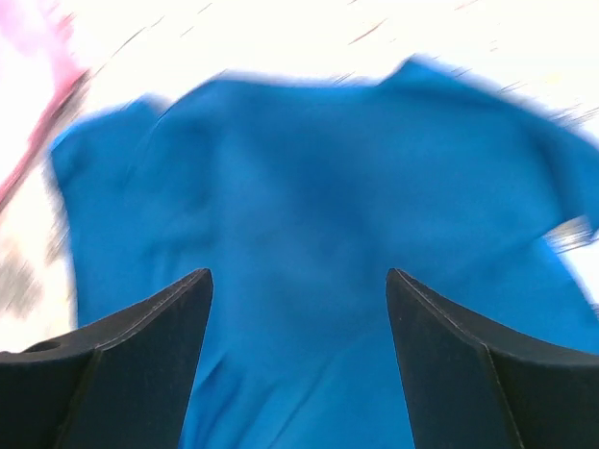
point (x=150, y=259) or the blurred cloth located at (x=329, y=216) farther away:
Point (x=150, y=259)
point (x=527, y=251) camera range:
21.5 cm
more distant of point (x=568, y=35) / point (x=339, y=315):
Point (x=339, y=315)
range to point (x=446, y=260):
22.6 cm
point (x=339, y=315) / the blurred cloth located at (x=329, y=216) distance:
6.8 cm
